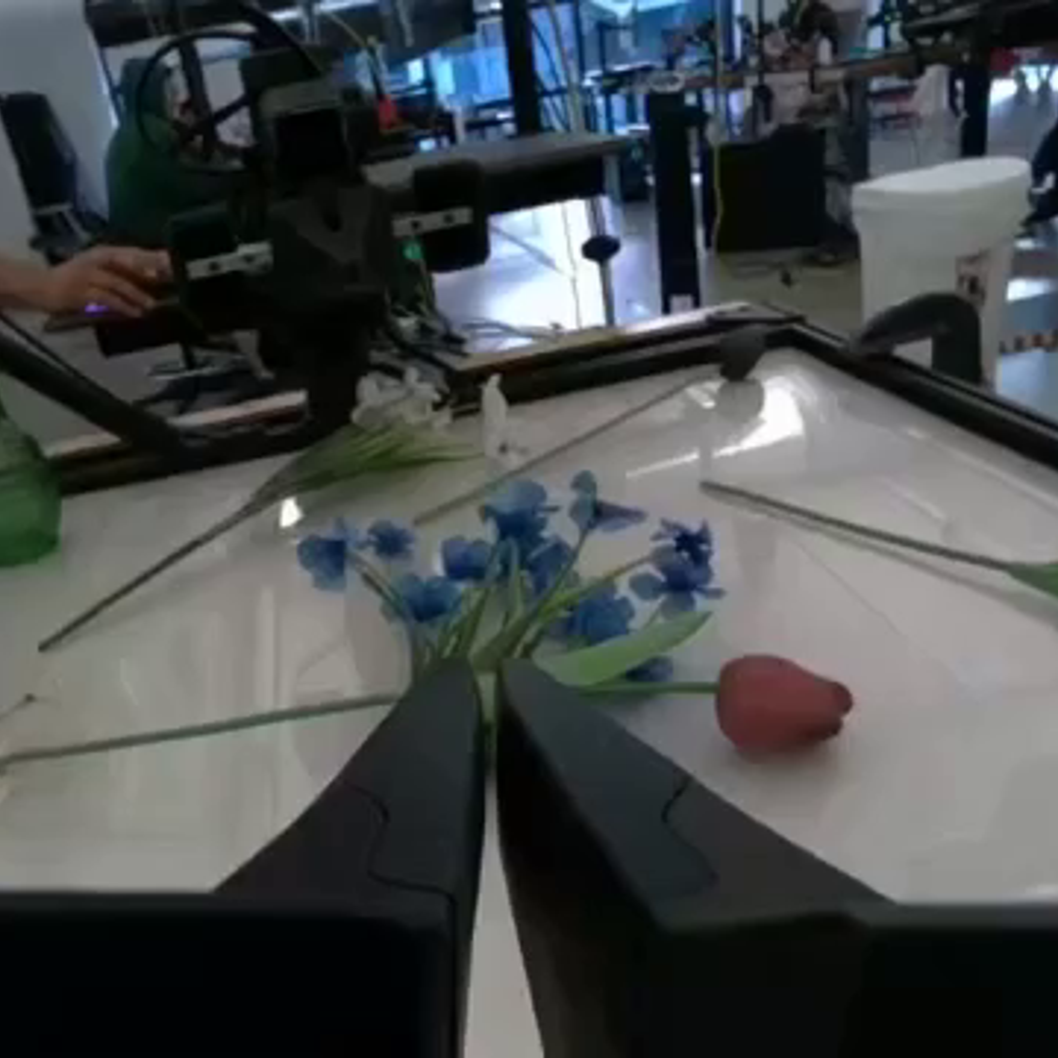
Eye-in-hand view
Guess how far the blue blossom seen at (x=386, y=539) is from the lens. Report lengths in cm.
It's roughly 53.1 cm from the lens.
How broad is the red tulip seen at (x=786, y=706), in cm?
I'd estimate 4.5 cm.
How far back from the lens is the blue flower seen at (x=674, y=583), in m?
I'd estimate 0.411 m.
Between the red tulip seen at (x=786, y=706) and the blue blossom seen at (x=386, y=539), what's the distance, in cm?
Roughly 25.1 cm.
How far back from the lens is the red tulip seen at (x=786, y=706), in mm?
The depth is 332 mm.
